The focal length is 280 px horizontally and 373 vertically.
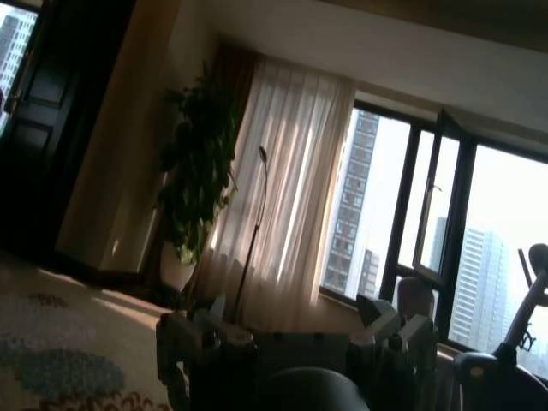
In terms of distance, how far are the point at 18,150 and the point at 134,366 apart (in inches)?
79.31

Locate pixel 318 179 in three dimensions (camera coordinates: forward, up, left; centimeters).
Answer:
(300.2, 23.2, -44.4)

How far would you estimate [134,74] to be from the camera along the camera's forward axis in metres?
2.339

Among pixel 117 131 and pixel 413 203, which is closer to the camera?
pixel 117 131

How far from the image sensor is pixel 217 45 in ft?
10.403

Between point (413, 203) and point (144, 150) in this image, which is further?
point (413, 203)

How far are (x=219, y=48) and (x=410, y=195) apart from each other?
2517 millimetres

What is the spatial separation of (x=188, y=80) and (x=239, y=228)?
1240mm

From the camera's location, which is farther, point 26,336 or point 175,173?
point 175,173

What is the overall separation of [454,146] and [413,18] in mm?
1456

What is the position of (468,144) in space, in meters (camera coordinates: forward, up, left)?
(3.066, 0.530, -2.134)

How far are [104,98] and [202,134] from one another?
32.77 inches

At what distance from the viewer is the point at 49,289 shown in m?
1.677

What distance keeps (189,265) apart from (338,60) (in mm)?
2085

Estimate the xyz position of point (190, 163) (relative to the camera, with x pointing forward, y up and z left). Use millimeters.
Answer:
(2298, 278, 715)

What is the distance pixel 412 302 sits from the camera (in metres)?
2.681

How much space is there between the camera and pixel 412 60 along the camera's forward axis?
2465mm

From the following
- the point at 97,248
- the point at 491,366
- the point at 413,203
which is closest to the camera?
the point at 491,366

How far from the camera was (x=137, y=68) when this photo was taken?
234.4 centimetres

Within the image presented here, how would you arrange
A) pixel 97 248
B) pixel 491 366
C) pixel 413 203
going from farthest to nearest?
pixel 413 203 → pixel 97 248 → pixel 491 366

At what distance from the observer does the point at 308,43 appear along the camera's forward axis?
276.7 cm

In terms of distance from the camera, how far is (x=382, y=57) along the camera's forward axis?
2.574m

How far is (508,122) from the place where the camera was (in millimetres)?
2727
